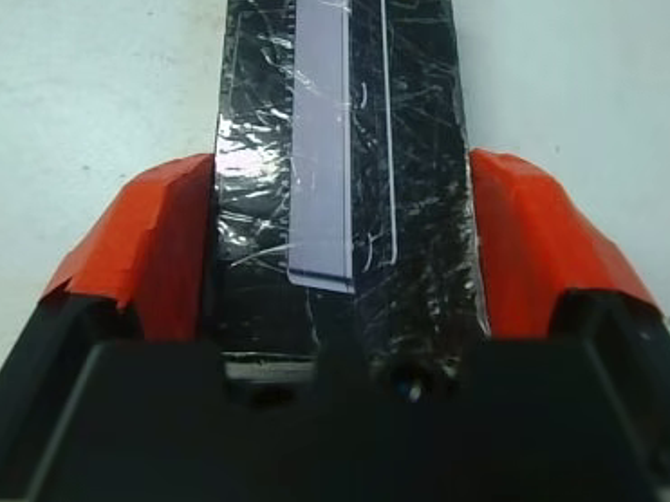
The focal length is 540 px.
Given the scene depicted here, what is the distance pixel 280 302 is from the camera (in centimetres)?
10.8

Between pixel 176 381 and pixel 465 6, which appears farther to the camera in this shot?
pixel 465 6

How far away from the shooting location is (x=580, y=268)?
0.082m

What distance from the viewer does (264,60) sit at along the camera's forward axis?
0.415ft

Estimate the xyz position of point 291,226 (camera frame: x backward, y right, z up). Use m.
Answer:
(-0.113, -0.009, 0.005)

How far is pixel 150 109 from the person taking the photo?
0.471 feet

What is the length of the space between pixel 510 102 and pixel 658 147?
0.043 m

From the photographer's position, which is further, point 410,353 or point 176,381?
point 410,353

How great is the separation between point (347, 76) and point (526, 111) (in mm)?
58

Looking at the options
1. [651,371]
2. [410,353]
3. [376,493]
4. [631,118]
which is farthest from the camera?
[631,118]

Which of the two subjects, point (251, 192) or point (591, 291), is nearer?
point (591, 291)

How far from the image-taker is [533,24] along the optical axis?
161 mm

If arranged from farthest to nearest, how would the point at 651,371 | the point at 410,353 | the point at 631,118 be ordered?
the point at 631,118 > the point at 410,353 > the point at 651,371

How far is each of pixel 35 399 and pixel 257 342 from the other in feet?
0.146

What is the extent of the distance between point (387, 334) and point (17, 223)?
94mm

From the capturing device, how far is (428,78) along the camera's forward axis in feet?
0.407

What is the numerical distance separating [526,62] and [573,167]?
0.035 metres

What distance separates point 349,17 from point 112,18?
0.070 meters

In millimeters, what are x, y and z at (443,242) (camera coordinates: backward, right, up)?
(-111, 22, 2)

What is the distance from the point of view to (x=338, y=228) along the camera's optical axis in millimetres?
113

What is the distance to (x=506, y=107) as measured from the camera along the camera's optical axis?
0.496 ft

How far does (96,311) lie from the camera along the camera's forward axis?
0.077 meters

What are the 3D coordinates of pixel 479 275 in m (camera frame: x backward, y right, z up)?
(-0.109, 0.029, -0.005)
